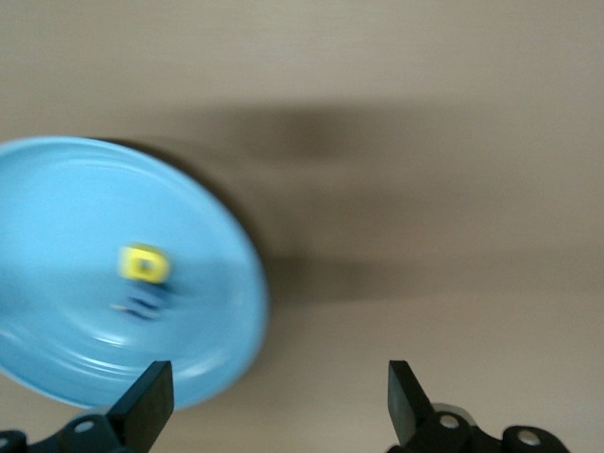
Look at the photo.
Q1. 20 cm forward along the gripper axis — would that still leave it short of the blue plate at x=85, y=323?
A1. no

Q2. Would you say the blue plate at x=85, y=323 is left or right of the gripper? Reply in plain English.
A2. Left, as far as I can tell.

